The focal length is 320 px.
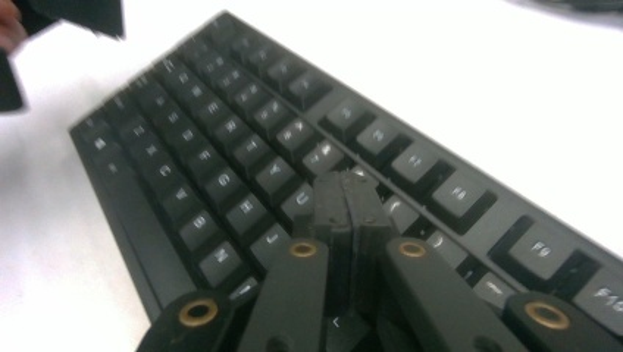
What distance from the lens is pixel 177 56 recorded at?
0.657 ft

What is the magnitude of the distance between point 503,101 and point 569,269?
8.7cm

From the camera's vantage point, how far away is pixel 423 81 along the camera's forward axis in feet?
0.55

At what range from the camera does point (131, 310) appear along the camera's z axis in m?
0.14

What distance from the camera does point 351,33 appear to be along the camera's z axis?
0.20 m

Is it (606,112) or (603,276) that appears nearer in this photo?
(603,276)

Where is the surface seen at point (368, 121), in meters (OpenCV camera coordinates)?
(0.024, -0.023, 0.136)

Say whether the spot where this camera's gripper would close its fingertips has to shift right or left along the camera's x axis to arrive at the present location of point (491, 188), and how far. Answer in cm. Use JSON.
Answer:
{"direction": "right", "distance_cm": 5.3}

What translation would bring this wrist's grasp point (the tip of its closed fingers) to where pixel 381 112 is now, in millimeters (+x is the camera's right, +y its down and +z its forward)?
(21, -34, 26)

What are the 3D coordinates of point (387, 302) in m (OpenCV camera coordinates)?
(0.017, 0.029, 0.072)

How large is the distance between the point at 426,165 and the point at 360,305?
0.198 ft

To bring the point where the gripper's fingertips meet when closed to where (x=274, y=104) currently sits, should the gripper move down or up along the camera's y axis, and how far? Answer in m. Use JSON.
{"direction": "up", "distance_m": 0.041}

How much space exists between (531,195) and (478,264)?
50mm

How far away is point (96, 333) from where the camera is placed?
5.52 inches

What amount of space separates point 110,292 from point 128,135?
0.08 metres

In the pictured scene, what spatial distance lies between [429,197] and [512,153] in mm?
54

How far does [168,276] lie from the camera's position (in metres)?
0.13

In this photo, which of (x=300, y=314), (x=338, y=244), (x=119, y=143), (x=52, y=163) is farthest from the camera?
(x=52, y=163)

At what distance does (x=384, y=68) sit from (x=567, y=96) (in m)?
0.09

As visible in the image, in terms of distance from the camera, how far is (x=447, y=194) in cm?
11.0

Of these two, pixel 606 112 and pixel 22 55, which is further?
pixel 22 55

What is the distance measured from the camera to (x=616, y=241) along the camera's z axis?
4.37 inches

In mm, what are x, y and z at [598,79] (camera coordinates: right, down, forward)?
(130, -44, 143)

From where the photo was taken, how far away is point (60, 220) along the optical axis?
0.18 meters

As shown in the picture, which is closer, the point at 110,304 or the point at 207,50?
the point at 110,304

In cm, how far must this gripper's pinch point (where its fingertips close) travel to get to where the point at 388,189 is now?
2.1

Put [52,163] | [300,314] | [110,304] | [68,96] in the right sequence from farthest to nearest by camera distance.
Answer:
1. [68,96]
2. [52,163]
3. [110,304]
4. [300,314]
